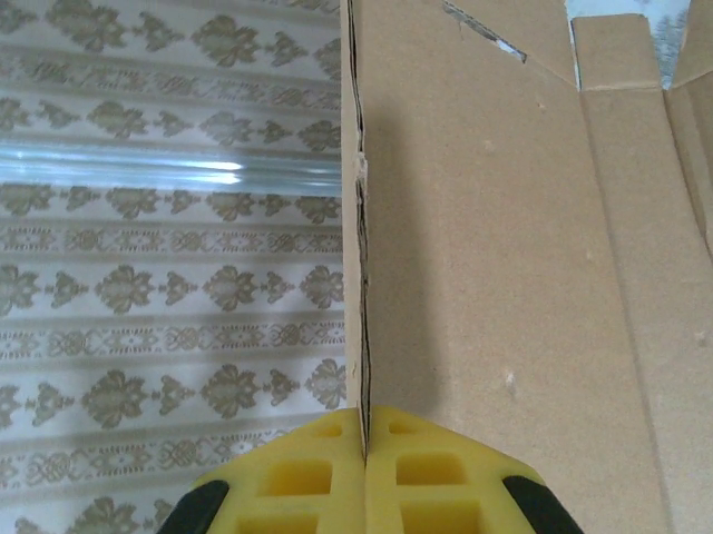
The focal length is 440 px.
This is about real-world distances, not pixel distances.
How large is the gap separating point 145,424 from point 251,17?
0.479 m

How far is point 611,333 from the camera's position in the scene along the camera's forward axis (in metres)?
0.194

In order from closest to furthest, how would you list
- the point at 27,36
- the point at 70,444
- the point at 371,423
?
1. the point at 371,423
2. the point at 27,36
3. the point at 70,444

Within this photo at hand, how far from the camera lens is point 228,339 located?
1.914 feet

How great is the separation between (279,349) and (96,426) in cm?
23.1

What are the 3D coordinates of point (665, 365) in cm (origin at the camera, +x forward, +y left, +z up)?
(19.9, -14.2, -4.6)

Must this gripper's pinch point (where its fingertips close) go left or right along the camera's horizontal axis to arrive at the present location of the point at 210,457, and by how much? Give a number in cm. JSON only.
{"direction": "left", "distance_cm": 18.3}

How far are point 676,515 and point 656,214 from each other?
13.6 centimetres

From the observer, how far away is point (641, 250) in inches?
8.37

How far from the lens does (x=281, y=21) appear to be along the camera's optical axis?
0.460 meters

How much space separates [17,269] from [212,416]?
0.312m

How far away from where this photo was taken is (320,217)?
69.1cm

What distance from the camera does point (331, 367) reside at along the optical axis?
604 millimetres

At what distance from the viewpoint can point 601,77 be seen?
226 mm

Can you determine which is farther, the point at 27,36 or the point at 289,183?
the point at 289,183

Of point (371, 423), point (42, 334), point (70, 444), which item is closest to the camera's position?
point (371, 423)

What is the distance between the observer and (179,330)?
57.1 cm

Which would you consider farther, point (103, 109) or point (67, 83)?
point (103, 109)

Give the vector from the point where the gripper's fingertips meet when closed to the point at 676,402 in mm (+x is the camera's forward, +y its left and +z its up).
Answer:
(102, -143, -26)

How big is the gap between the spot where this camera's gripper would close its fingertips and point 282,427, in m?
0.506

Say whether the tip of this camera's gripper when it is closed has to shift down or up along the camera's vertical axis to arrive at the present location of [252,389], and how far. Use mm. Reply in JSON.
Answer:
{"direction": "down", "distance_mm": 125}

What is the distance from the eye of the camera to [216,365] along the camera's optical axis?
56.6 cm

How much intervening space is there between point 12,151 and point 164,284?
0.870ft

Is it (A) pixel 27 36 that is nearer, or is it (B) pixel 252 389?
(A) pixel 27 36

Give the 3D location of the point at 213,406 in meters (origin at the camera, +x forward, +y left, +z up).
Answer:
(0.546, 0.185, -0.177)

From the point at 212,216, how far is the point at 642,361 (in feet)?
1.896

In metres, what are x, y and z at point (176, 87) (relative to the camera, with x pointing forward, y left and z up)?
(0.523, 0.222, 0.218)
